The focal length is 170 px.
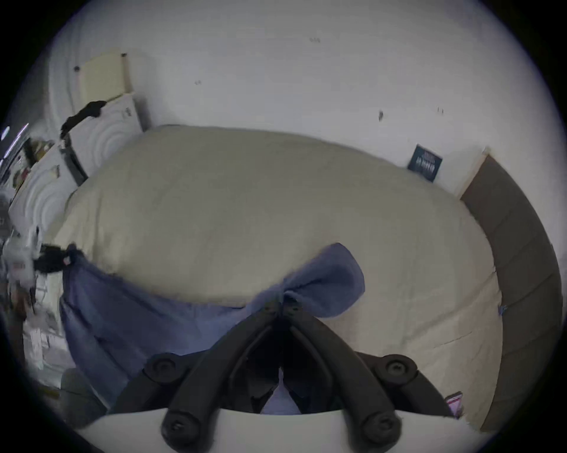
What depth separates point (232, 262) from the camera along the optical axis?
29.6cm

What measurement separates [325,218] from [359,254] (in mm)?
112

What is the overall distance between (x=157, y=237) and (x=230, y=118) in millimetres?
788

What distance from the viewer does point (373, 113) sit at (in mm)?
563

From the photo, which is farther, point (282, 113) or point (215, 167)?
point (282, 113)

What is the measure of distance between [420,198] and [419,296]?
15.32 inches

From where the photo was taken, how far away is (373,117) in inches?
22.67

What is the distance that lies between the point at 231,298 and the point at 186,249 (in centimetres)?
14.0

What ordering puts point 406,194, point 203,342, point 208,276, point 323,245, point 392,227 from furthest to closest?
1. point 406,194
2. point 392,227
3. point 323,245
4. point 208,276
5. point 203,342

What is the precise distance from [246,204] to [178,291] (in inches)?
9.58

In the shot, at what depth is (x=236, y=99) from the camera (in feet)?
2.274

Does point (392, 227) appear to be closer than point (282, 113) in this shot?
Yes

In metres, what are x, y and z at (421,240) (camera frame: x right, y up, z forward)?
(0.368, -0.036, 0.347)

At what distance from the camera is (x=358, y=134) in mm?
663

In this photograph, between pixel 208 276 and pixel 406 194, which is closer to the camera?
pixel 208 276

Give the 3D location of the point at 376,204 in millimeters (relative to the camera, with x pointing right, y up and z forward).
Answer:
(260, 63, 422)

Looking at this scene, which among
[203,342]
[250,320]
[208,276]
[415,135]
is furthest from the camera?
[415,135]

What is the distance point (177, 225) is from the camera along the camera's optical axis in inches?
13.26

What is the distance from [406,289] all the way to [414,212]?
27.4 centimetres

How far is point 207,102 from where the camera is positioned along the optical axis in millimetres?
732

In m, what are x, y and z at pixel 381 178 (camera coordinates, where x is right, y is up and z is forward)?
(0.348, 0.172, 0.519)

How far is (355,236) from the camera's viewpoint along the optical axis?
1.146ft

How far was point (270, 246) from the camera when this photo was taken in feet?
1.057
